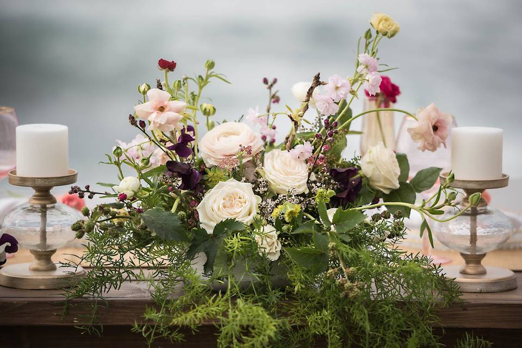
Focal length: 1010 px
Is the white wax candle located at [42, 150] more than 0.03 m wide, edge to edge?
Yes
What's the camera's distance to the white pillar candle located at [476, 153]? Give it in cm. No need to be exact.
147 cm
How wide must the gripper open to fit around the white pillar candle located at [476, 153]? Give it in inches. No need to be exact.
3 in
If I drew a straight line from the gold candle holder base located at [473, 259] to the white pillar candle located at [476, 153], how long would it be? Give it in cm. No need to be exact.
16 cm
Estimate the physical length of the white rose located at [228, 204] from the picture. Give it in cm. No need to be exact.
8 cm
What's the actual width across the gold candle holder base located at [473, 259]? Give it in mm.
100 mm
